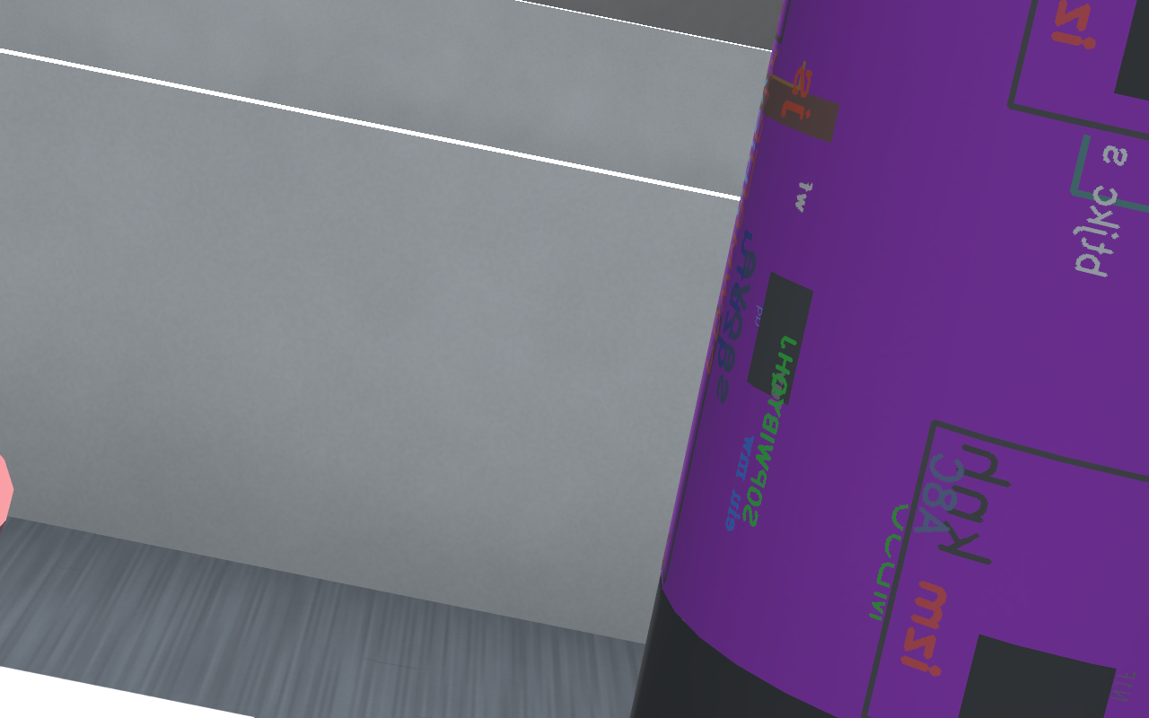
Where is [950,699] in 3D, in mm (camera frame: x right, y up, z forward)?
(38, -35, 222)

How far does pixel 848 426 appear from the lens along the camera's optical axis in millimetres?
225

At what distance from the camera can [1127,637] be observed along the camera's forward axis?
217mm

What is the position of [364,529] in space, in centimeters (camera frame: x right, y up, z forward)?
(-3.4, -2.8, 35.7)

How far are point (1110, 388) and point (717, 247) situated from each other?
0.450 feet

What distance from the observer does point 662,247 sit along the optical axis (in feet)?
1.13

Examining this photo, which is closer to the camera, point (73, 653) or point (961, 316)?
point (961, 316)

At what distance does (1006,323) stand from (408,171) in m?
0.15

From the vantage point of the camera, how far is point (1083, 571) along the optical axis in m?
0.22

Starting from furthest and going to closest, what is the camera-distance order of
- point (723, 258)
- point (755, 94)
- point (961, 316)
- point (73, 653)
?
point (755, 94) > point (723, 258) > point (73, 653) > point (961, 316)

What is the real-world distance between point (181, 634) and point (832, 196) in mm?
140

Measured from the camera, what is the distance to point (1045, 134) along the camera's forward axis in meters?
0.21

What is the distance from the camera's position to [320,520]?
0.36 meters

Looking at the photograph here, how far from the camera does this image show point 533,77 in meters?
0.73

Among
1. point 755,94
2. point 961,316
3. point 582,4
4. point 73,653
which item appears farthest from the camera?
point 582,4

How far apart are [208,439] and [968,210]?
17.3 cm

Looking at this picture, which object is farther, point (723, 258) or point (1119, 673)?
point (723, 258)

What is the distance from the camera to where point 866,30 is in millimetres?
224

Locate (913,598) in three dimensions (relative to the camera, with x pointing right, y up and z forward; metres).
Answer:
(0.035, -0.024, 0.222)

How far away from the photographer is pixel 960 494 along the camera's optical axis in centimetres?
21.8

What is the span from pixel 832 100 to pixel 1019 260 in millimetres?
29

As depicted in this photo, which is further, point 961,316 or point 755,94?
point 755,94

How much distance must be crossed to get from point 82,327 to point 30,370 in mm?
11
